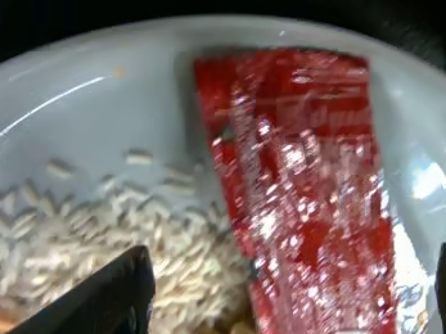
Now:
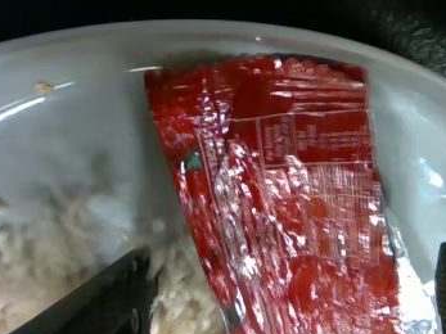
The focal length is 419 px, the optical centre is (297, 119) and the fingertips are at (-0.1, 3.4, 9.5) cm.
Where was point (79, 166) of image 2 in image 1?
[138, 135]
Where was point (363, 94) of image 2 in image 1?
[365, 81]
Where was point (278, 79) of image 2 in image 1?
[297, 66]
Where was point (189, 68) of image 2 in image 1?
[228, 56]
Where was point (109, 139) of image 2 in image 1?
[162, 114]
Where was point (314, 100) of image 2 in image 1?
[325, 85]
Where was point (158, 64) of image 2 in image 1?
[205, 53]
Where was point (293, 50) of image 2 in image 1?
[310, 43]
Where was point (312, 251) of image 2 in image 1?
[321, 216]
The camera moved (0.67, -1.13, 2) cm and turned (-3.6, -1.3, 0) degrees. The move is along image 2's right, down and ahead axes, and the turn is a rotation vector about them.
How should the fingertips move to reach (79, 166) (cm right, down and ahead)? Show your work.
Match in image 1: (138, 135)
Lens distortion: small
Without the rotation = (138, 135) rotated by (3.6, 1.3, 0) degrees = (149, 109)
Shift in x = 149 - 79 = 70 px
Pixels from centre = 149 - 297 = -148 px
Depth = (focal length * move right - pixels from centre * move ahead) / shift = (419 * 0.67 - (-148) * 2) / 70 = (280.73 - (-296)) / 70 = 576.73 / 70 = 8.2 cm
Right of the camera = (x - centre x) * depth / focal length = (79 - 297) * 8.2 / 419 = -4.3 cm
Down from the camera = (y - centre y) * depth / focal length = (166 - 119) * 8.2 / 419 = 0.9 cm
Offset = (right, down, depth) - fingertips = (-4.3, 0.9, 8.2) - (-0.1, 3.4, 9.5) = (-4.2, -2.5, -1.3) cm
Is that point where the fingertips would close? no
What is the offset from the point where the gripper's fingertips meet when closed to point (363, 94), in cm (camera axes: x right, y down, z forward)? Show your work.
Match in image 1: (365, 81)
Lens distortion: small
Without the rotation = (365, 81) rotated by (3.6, 1.3, 0) degrees = (375, 54)
Shift in y = 54 - 94 = -40 px
Pixels from centre = 54 - 119 = -65 px
Depth = (focal length * move down - pixels from centre * move ahead) / shift = (419 * (-1.13) - (-65) * 2) / (-40) = (-473.47 - (-130)) / (-40) = -343.47 / (-40) = 8.6 cm
Right of the camera = (x - centre x) * depth / focal length = (363 - 297) * 8.6 / 419 = 1.4 cm
Down from the camera = (y - centre y) * depth / focal length = (94 - 119) * 8.6 / 419 = -0.5 cm
Offset = (right, down, depth) - fingertips = (1.4, -0.5, 8.6) - (-0.1, 3.4, 9.5) = (1.5, -3.9, -0.9) cm
Is that point where the fingertips would close? no
